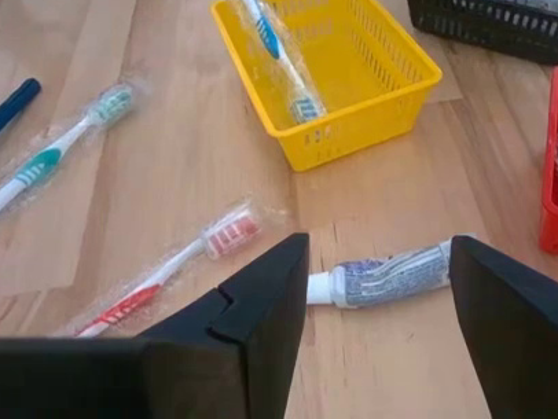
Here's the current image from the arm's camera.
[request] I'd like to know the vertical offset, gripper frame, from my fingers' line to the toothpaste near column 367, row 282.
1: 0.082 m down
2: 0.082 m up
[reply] 1
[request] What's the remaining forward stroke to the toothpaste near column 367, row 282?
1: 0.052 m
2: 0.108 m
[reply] 2
